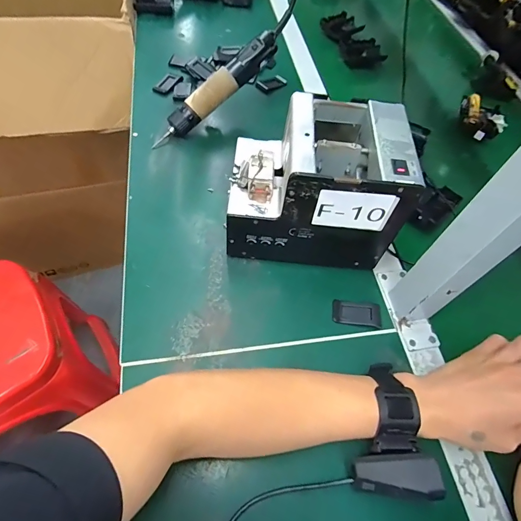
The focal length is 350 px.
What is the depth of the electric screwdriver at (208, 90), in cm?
51.8
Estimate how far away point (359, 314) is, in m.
0.400
